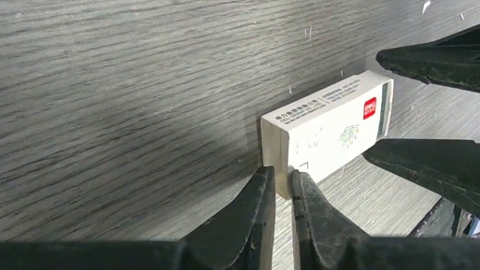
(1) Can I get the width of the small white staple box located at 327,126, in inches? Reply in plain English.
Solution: The width across the small white staple box located at 327,126 works out to 1.3 in.
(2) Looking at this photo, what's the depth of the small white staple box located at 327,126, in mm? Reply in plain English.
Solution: The depth of the small white staple box located at 327,126 is 150 mm.
